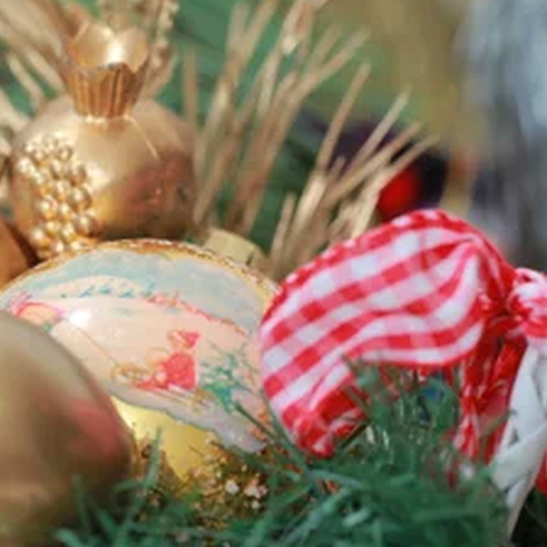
In this image, the depth of the painted ornament ball @ (159, 338) is roughly 0.49 metres.
The camera depth at the checkered ribbon @ (492, 333) is 0.46 metres.
Looking at the spot at (89, 540) and the spot at (470, 155), the one further back is the spot at (470, 155).
Measured from the camera, the spot at (111, 455) is 0.44 metres away.
